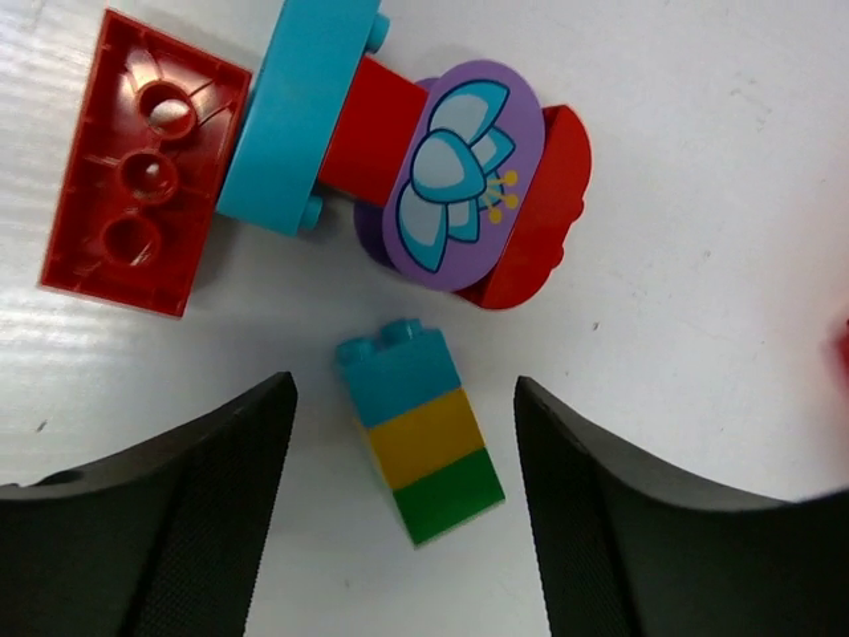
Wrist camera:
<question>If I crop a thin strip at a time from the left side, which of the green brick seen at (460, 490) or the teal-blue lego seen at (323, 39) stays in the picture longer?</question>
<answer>the green brick</answer>
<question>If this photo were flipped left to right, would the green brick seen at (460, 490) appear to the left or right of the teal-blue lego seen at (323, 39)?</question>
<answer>left</answer>
